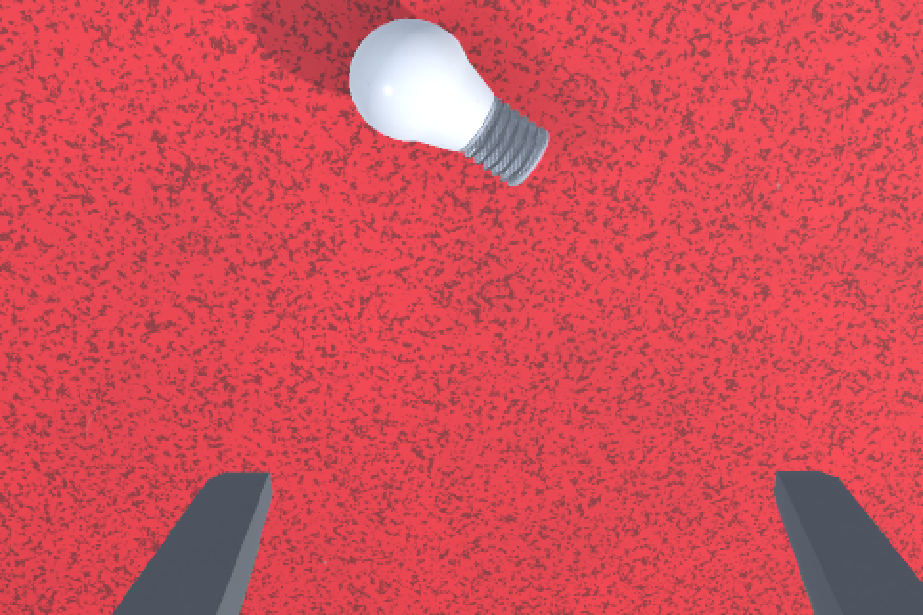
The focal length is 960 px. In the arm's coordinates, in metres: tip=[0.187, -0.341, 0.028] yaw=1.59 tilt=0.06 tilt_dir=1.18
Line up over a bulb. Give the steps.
Bulb: pixel (439, 98)
Spot straight below the gripper: (486, 148)
Error right in the image ~ -0.012 m
Error up in the image ~ 0.015 m
Image right, in the arm's axes = (cos(yaw), sin(yaw)) = (cos(1.59), sin(1.59)) = (-0.019, 1.000)
Image up, in the arm's axes = (-sin(yaw), cos(yaw)) = (-1.000, -0.019)
Move = error right * image right + error up * image up = -0.012 * (-0.019, 1.000) + 0.015 * (-1.000, -0.019) = (-0.015, -0.012) m
Goal = tip + move = (0.187, -0.341) + (-0.015, -0.012) = (0.172, -0.353) m
Distance to move = sqrt((-0.015)**2 + (-0.012)**2) = 0.019 m
Lined up to begin with (within 0.02 m)? 0.019 < 0.02, so yes
